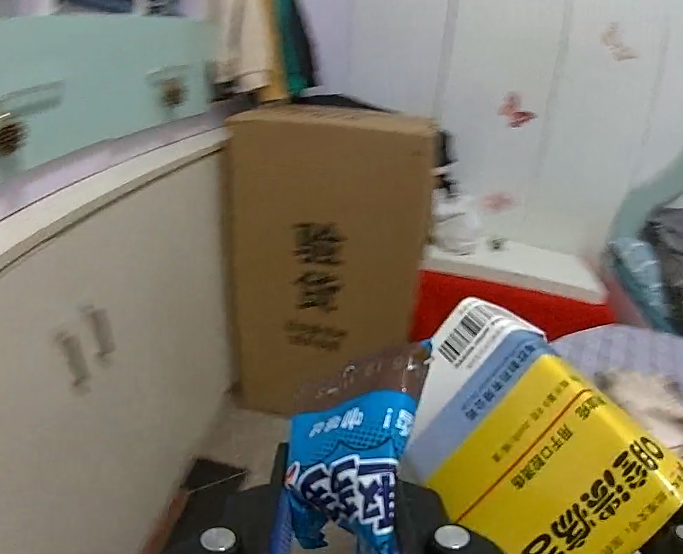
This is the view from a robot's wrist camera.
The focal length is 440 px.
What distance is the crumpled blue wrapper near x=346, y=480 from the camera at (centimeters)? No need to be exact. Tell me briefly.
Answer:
The crumpled blue wrapper near x=346, y=480 is at a depth of 8 centimetres.
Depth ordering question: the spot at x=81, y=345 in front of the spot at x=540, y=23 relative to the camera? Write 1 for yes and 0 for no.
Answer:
1
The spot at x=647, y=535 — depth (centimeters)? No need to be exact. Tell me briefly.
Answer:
In this image, the depth of the spot at x=647, y=535 is roughly 7 centimetres.
